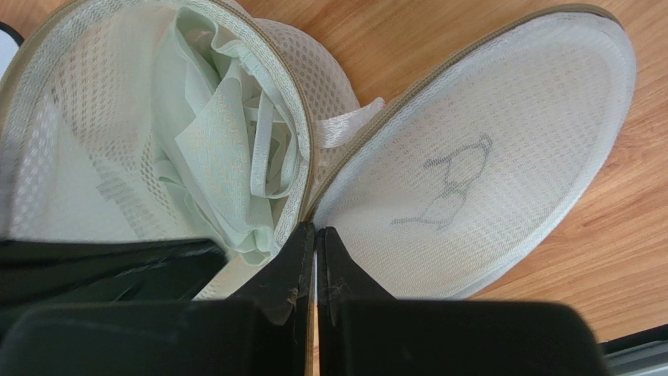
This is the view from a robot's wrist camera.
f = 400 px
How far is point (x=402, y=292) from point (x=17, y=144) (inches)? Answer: 6.8 in.
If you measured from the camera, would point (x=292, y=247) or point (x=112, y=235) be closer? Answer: Point (x=292, y=247).
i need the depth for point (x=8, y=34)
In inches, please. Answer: 10.9 in.
